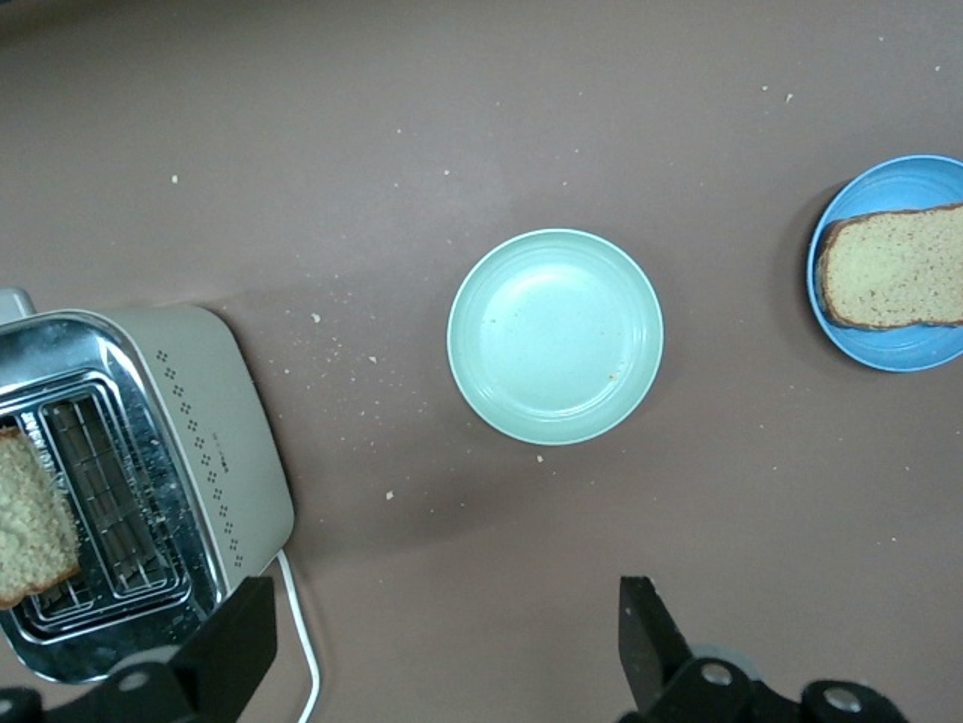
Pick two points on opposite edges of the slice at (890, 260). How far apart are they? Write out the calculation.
True span ≈ 10.4 cm
Edges: (888, 212), (895, 326)
Span in pixels = √((895 − 888)² + (326 − 212)²) = 114 px
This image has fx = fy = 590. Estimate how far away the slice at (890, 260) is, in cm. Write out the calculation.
Distance = focal length × true span ÷ span in pixels = 590 × 10.4 ÷ 114 = 53.8 cm
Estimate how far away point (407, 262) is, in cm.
54.2
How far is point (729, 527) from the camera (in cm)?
58.3
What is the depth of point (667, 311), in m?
0.554
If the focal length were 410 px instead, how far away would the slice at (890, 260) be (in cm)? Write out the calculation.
Distance = focal length × true span ÷ span in pixels = 410 × 10.4 ÷ 114 = 37.4 cm
